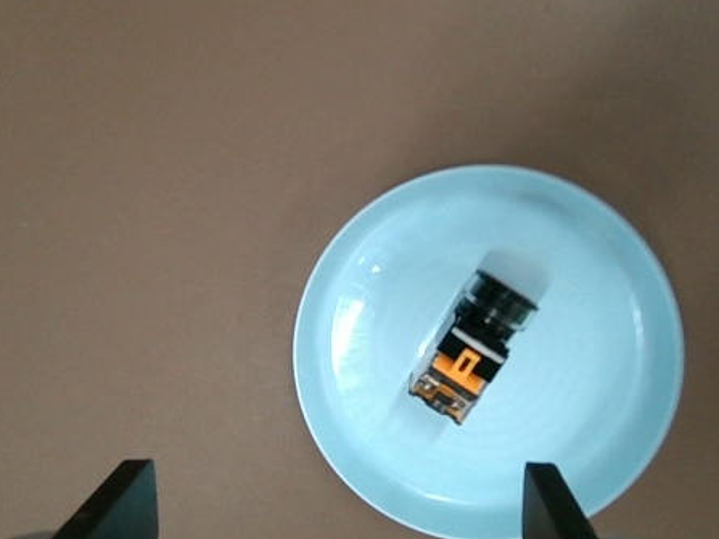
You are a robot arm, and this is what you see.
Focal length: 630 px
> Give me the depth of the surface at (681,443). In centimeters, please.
It's roughly 30.7 cm from the lens.
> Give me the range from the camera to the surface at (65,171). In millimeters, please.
Roughly 332 mm from the viewpoint.
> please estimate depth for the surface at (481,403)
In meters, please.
Estimated at 0.310 m.
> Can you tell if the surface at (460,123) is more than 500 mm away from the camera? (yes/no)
no
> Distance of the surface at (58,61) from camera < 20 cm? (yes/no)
no
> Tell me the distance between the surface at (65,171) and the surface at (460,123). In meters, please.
Looks like 0.208 m.
